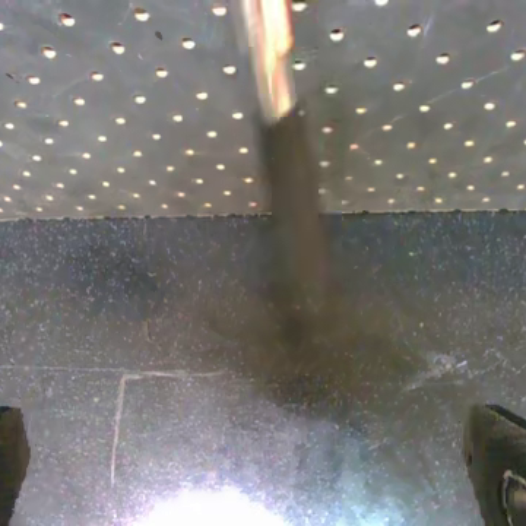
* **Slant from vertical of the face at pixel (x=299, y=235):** 90 degrees
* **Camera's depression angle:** 73 degrees
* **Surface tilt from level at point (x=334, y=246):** 0 degrees
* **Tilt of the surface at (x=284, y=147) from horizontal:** 84 degrees
